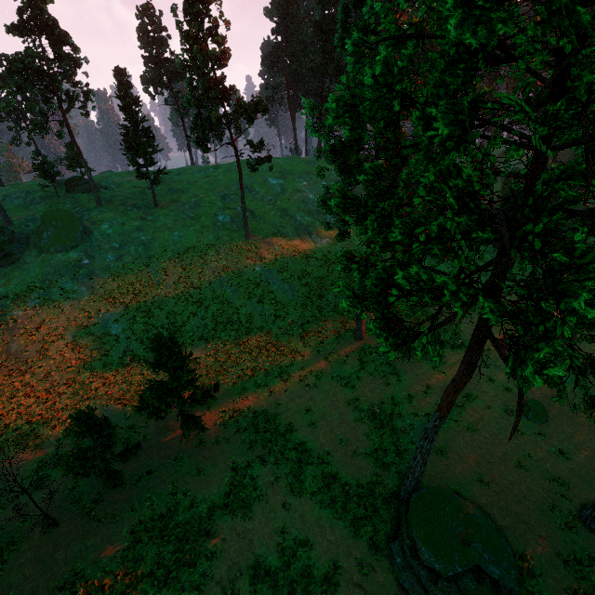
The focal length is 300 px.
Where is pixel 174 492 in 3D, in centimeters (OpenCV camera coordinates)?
(-725, 1147, 1752)

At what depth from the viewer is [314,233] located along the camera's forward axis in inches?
1700

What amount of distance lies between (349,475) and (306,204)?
38.7m

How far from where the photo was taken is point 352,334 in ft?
96.1

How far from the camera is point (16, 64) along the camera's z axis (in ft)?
103

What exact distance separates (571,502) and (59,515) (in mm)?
28396

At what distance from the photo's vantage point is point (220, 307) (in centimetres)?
3219

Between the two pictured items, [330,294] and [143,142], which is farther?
[143,142]

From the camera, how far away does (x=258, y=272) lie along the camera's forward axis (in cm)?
3616

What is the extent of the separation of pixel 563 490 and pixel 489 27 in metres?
23.6

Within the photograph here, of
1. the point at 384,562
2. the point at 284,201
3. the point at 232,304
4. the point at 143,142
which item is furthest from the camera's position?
the point at 284,201

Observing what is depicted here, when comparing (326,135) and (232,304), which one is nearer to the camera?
(326,135)

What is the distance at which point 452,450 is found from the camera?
782 inches

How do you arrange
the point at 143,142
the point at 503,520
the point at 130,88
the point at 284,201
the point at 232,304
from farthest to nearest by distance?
the point at 284,201, the point at 143,142, the point at 130,88, the point at 232,304, the point at 503,520

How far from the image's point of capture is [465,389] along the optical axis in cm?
2370

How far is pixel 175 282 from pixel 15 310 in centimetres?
1418

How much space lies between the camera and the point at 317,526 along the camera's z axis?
1647 cm

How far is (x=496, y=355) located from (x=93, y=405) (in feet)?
110

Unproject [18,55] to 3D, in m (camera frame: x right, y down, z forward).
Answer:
(-32.34, -28.03, 34.44)

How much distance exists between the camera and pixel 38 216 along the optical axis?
38344 millimetres

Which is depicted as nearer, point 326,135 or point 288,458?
point 326,135

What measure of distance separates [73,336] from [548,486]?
3758cm

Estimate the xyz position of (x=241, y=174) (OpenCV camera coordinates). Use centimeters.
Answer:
(-676, -1480, 3575)
